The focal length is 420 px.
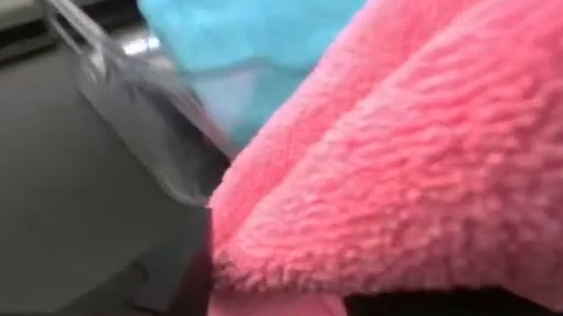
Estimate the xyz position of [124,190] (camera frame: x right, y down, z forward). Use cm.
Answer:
(-8.9, 1.8, 22.9)

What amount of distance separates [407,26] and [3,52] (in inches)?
11.41

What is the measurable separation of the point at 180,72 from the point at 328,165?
0.577ft

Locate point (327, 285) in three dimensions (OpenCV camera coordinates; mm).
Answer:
(8, 24, 79)

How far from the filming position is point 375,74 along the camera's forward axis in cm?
9.2

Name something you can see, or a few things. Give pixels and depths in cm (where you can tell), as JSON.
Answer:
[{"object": "clear tub", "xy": [116, 88]}, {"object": "teal towel", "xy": [245, 9], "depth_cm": 26.2}, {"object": "cloth", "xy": [337, 281], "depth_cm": 7.8}]

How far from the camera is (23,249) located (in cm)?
20.0

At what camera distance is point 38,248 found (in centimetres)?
20.2

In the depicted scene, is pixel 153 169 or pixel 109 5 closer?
pixel 153 169

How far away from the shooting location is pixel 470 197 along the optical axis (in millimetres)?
68

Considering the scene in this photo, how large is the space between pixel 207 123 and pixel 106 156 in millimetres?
67

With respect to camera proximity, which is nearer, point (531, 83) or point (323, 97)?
point (531, 83)

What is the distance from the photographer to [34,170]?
228 millimetres

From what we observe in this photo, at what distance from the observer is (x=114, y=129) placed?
0.828 ft

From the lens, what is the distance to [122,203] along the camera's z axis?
224 millimetres

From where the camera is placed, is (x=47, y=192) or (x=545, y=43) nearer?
(x=545, y=43)

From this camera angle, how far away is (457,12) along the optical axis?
8.7 cm
